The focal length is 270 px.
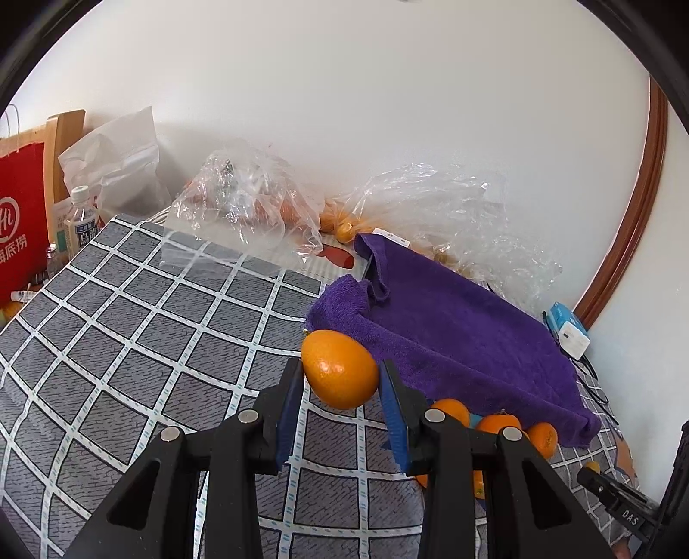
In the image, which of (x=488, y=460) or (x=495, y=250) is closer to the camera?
(x=488, y=460)

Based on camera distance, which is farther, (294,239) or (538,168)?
(538,168)

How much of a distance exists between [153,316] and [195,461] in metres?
0.146

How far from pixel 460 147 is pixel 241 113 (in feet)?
1.315

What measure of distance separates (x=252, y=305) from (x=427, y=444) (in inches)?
7.10

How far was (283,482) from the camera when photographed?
0.372 ft

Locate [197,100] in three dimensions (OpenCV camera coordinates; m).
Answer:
(-0.277, -0.385, 0.349)

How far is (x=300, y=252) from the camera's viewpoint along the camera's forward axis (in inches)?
10.24

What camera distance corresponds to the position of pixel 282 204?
29.6 cm

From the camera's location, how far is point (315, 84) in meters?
0.343

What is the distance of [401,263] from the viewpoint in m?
0.351

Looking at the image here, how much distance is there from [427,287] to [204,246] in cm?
28.4

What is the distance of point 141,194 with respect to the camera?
333 millimetres

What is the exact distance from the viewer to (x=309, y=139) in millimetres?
399

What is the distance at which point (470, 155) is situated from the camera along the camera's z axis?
1.280 ft

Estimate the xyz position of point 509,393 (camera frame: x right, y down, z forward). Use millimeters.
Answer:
(149, 84, 188)

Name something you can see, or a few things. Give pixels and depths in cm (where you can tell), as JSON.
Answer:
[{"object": "grey checked cloth", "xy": [142, 336], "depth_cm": 14.7}, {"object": "purple towel", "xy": [452, 327], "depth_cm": 29.8}, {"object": "water bottle", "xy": [80, 219]}, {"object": "red bag", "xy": [20, 224]}]

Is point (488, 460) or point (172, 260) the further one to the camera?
point (172, 260)
